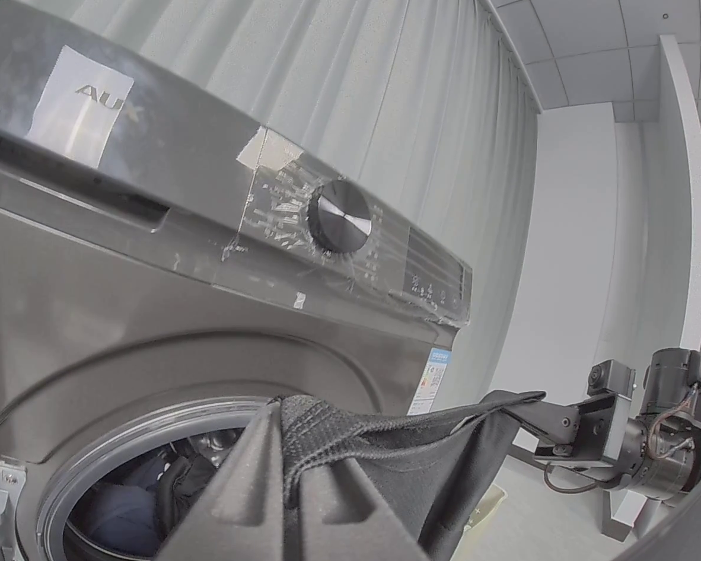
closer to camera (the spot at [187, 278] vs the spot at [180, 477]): The spot at [187, 278].
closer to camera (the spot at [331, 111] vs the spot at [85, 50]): The spot at [85, 50].
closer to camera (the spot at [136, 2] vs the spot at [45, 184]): The spot at [45, 184].
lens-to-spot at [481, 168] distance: 66.8 in.
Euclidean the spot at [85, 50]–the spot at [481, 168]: 75.1 in.
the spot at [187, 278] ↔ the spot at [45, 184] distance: 4.1 in.
